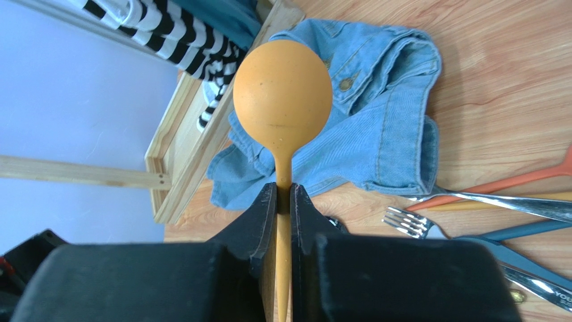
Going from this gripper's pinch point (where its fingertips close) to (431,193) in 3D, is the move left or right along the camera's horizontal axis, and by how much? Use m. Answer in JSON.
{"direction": "right", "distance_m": 0.146}

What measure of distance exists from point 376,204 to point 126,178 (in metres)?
0.620

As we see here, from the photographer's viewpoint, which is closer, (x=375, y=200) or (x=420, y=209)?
(x=420, y=209)

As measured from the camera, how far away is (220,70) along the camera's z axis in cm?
50.9

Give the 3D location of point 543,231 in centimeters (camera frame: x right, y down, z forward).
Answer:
(20.0, 5.5, 21.9)

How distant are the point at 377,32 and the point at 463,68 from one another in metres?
0.102

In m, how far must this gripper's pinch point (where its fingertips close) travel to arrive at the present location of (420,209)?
0.205

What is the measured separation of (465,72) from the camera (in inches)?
11.10

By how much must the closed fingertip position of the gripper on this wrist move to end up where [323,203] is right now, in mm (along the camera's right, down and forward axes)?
(56, 42, 239)

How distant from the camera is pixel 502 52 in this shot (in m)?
0.262

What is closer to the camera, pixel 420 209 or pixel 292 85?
pixel 292 85

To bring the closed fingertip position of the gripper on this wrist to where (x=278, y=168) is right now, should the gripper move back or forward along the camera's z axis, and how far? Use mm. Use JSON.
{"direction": "back", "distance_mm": 19}

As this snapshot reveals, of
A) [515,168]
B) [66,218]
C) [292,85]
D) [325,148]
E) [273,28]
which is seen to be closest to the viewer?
[292,85]

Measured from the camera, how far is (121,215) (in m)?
0.774

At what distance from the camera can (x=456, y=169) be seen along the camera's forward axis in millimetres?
275

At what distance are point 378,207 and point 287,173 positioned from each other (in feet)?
0.754

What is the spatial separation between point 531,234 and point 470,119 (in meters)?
0.109

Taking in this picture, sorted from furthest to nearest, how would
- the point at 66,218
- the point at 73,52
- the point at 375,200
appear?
1. the point at 73,52
2. the point at 66,218
3. the point at 375,200

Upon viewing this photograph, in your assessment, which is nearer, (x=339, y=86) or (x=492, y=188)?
(x=492, y=188)

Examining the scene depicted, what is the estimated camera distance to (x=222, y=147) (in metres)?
0.610

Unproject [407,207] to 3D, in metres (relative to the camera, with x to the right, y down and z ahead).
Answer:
(0.132, 0.050, 0.304)

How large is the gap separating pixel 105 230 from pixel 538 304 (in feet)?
2.766

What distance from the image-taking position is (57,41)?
0.725 meters

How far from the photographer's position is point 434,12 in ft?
1.034

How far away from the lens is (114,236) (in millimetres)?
755

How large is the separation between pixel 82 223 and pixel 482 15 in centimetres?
87.2

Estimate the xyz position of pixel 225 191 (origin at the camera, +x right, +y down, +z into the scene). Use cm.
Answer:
(-10.5, 5.8, 53.6)
